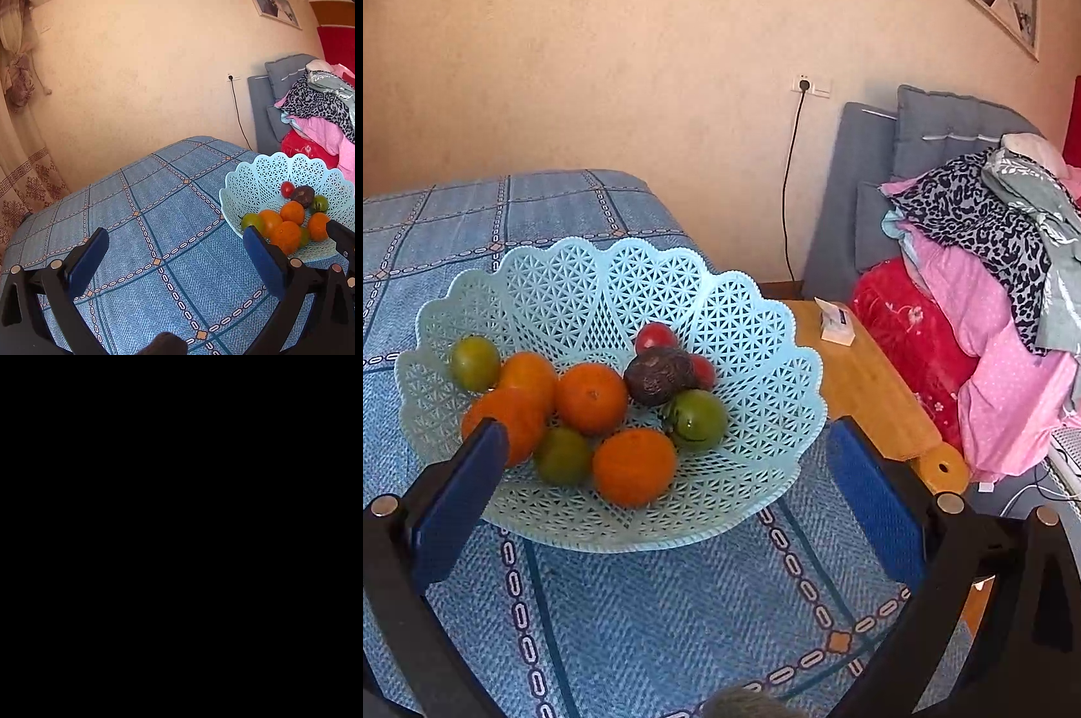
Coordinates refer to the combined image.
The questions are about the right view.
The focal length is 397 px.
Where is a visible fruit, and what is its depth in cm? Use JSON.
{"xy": [592, 397], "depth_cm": 18.8}
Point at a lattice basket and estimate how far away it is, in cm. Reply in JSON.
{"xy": [751, 377], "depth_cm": 23.0}
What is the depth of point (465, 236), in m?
0.384
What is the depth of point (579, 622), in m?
0.124
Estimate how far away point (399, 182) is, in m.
1.008
